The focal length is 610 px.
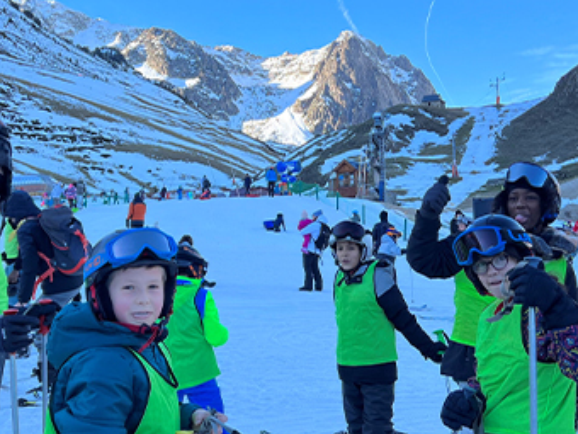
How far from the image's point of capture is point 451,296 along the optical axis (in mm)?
14437

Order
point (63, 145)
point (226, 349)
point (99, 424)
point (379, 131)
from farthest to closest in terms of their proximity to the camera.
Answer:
point (63, 145) → point (379, 131) → point (226, 349) → point (99, 424)

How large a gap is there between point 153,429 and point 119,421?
0.18 metres

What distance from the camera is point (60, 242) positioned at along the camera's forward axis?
6.36 m

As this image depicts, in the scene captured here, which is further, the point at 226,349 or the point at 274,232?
the point at 274,232

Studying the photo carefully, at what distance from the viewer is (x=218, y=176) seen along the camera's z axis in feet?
202

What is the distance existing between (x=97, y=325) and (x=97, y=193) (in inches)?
1760

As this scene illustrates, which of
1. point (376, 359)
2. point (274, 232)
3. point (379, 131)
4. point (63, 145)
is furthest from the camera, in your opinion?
point (63, 145)

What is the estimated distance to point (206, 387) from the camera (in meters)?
4.24

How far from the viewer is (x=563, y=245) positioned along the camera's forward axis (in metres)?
3.48

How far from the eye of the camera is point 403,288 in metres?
15.4

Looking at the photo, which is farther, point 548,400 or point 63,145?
point 63,145

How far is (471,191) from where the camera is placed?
49.2m

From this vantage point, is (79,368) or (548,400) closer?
(79,368)

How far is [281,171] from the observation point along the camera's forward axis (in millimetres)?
55451

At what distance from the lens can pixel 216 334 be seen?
415cm

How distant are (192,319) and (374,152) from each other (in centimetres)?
3966

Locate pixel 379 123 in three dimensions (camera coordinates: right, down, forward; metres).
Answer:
(5.77, -5.96, 38.54)

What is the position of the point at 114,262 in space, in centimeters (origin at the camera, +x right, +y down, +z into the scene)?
(-57, 15, 198)

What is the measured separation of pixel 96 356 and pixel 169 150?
65532 millimetres

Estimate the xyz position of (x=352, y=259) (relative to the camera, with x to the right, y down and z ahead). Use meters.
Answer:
(0.45, 0.30, 4.34)

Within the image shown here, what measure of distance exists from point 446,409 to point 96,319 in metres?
1.51

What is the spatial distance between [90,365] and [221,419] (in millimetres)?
530
